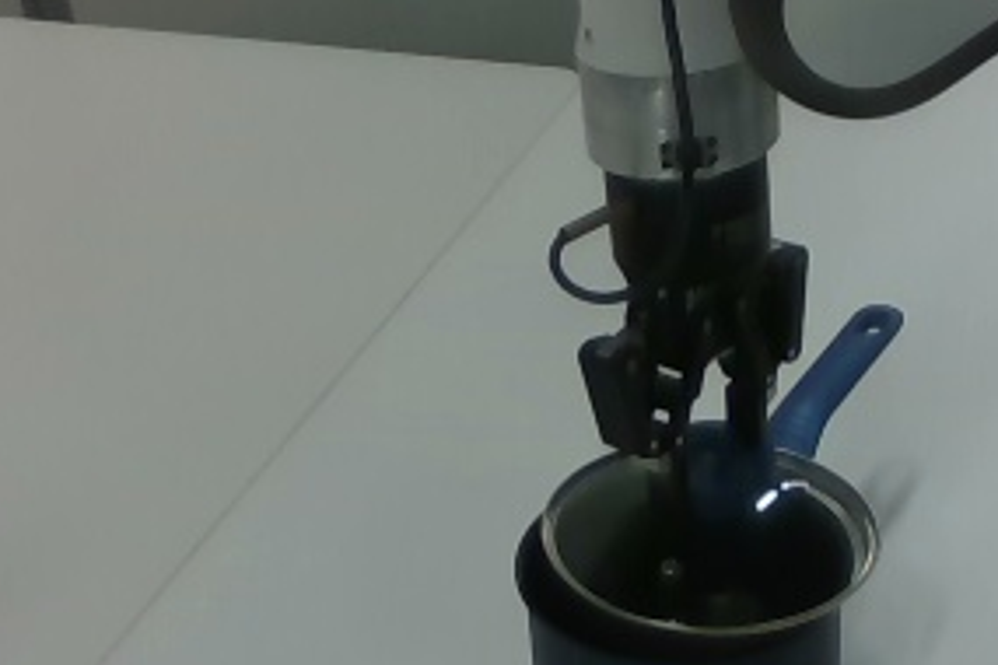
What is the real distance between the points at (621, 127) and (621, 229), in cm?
5.6
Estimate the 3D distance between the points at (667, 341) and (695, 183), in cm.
7.4
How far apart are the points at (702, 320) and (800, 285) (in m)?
0.081
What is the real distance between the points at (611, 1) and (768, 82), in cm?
7.9
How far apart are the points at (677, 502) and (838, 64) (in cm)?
28.4
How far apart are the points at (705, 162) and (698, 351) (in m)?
0.102
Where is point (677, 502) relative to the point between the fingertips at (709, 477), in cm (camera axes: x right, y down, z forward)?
-1.7, 1.3, -2.8
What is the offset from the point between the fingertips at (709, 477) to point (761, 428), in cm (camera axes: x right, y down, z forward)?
2.6, -2.4, 0.0
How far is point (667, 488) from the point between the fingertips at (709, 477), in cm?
4.2
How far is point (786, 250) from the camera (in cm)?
102.7
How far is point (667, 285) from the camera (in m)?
0.956
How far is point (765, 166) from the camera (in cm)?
94.7
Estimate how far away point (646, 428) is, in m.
0.982
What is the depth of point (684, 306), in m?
0.975
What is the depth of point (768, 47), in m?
0.806
